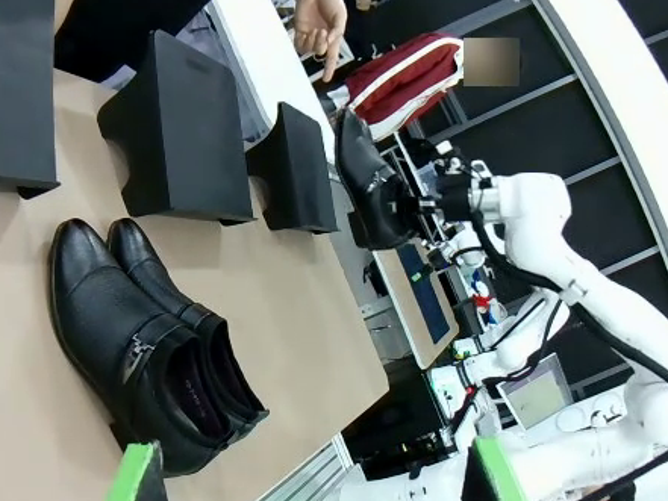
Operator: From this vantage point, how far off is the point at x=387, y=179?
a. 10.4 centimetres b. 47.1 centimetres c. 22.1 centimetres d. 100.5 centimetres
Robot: d
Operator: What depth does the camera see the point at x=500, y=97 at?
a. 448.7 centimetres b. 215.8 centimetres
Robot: a
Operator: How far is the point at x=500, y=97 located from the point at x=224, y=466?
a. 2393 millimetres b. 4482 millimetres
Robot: b
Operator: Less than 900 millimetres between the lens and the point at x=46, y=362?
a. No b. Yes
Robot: b
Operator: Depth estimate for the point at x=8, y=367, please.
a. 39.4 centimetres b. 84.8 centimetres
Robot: a
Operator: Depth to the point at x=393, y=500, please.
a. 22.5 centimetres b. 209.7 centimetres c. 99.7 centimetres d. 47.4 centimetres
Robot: c
